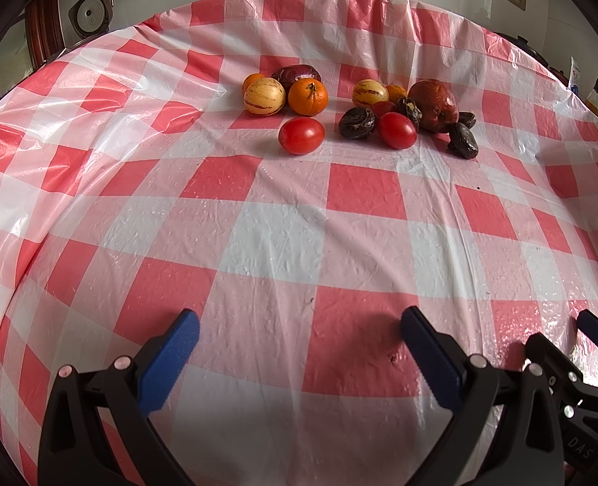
> How far away from the viewer does point (223, 72) sit? Use inches.
The depth is 10.4 in.
> Of the two, point (164, 361) and point (275, 260), which is closest to the camera?
Point (164, 361) is nearer.
> camera to point (228, 312) distance pls
Use inches.
4.6 in.
